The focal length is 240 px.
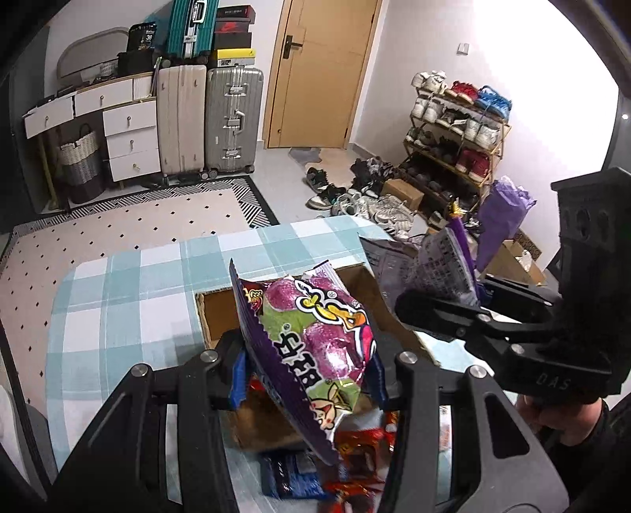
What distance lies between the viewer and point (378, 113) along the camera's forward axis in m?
2.04

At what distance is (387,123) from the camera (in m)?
1.97

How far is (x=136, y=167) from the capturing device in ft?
3.85

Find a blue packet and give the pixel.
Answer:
[292, 474]

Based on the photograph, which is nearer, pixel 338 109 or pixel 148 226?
pixel 148 226

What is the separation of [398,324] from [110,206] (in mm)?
1587

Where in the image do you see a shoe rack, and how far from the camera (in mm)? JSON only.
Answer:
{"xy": [453, 130], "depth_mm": 1152}

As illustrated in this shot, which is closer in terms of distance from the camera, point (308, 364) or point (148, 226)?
point (308, 364)

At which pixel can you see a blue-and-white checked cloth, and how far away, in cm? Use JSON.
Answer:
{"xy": [126, 292], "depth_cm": 30.1}

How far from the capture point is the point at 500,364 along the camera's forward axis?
0.236ft

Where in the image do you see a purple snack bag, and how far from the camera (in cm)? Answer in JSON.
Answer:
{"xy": [311, 339], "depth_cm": 7.8}

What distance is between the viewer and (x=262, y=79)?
3.916ft

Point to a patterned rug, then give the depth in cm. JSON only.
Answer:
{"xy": [118, 225], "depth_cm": 99.2}

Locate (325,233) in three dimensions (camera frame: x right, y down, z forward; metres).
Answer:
(0.034, -0.028, 0.497)

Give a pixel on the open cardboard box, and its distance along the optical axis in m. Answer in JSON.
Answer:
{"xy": [215, 315], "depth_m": 0.241}

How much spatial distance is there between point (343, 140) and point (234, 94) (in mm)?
1468

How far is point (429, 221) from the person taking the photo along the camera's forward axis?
1.48 m

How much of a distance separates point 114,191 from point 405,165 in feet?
6.78

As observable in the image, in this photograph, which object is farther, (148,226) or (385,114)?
(385,114)

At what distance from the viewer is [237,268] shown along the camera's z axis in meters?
0.39

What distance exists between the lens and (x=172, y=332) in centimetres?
27.8

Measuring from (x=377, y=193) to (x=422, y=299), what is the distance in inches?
61.78

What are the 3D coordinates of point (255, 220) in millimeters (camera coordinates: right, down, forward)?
(-274, -136, 1220)
